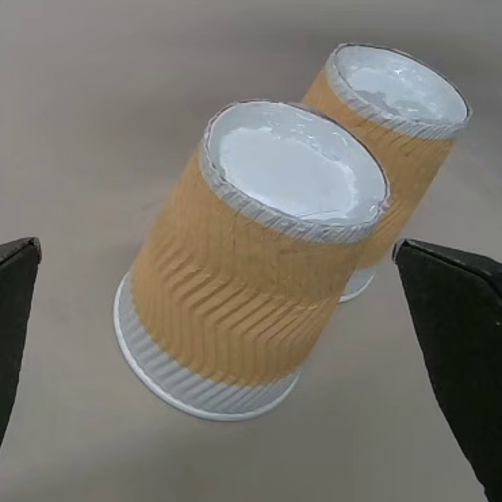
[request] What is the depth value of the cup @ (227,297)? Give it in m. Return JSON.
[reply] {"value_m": 0.142}
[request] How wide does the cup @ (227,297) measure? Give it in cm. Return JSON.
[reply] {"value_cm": 5.6}
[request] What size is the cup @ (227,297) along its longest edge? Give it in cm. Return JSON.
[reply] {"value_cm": 10.2}
